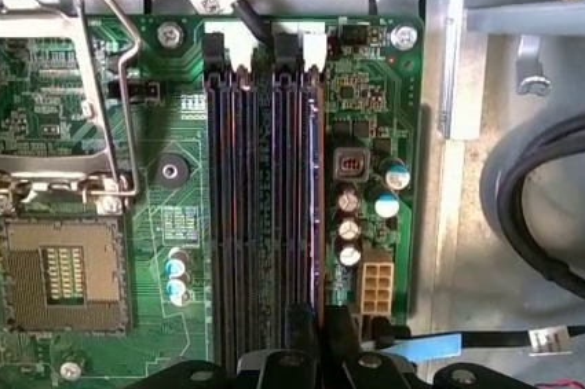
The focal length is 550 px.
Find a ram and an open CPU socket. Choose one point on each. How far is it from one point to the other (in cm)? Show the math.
Ram: pixel (318, 204), depth ~ 16.7 cm
Open CPU socket: pixel (62, 272), depth ~ 18.4 cm
Gap across the image ~ 9.0 cm
Depth gap = 18.4 - 16.7 = 1.7 cm
Total distance = sqrt(gap across the image**2 + depth gap**2) = sqrt(9.0**2 + 1.7**2) = 9.2 cm
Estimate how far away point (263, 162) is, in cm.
17.2
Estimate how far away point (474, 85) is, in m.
0.18
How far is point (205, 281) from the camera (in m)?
0.19
